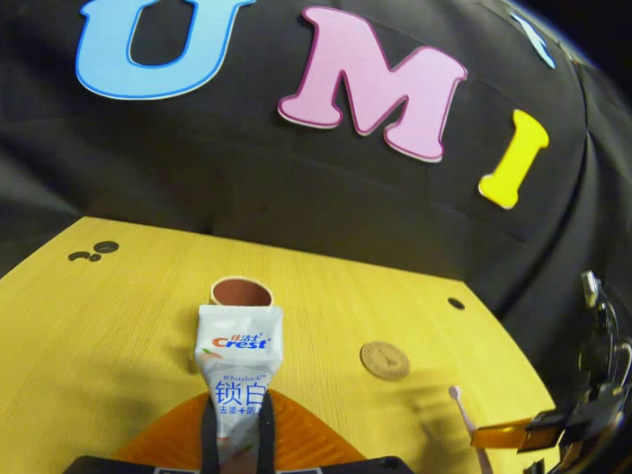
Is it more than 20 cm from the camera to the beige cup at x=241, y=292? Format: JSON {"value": true}
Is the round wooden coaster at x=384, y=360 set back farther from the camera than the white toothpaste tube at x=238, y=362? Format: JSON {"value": true}
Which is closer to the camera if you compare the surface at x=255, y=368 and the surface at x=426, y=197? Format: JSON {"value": "surface at x=255, y=368"}
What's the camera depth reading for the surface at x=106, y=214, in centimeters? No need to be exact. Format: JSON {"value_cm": 52}
